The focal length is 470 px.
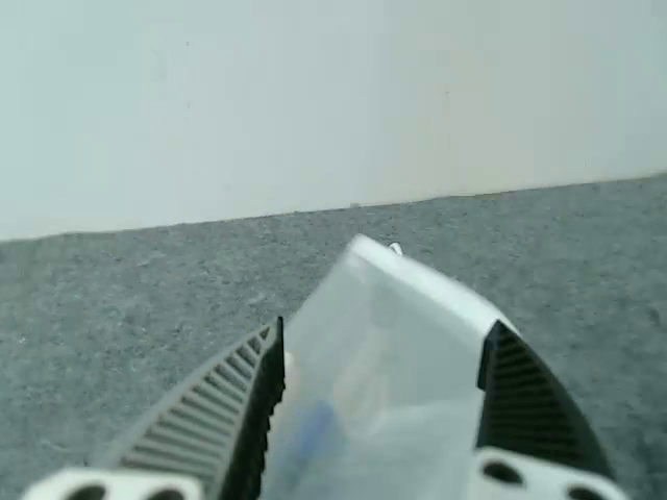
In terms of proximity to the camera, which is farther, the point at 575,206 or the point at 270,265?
the point at 575,206

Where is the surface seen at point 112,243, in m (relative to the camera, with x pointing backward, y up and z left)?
(-0.507, 0.010, 0.238)

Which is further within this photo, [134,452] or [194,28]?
[194,28]

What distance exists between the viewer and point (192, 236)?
1.718 ft

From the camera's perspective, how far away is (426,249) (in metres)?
0.537

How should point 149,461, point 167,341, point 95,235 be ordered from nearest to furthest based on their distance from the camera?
point 149,461 < point 167,341 < point 95,235

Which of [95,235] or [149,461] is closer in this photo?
[149,461]

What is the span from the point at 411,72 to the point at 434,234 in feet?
0.615

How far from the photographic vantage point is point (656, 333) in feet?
1.483

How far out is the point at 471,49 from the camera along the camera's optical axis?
538 millimetres

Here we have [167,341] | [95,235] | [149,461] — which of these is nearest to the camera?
[149,461]

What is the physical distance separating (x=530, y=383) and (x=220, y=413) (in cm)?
6.4

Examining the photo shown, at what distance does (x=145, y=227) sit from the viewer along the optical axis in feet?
1.755

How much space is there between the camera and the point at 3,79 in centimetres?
41.6

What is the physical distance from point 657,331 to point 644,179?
37.3cm

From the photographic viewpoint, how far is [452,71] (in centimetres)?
54.6

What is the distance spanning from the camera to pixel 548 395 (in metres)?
0.095

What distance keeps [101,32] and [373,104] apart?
11.02 inches

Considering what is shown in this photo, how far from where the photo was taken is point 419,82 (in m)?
0.541

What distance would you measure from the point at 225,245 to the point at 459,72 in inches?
13.16

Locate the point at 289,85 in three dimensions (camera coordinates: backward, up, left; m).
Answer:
(-0.497, 0.175, 0.047)

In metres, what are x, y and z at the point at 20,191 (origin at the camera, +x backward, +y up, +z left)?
(-0.478, 0.062, 0.317)

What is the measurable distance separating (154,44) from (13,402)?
323 mm
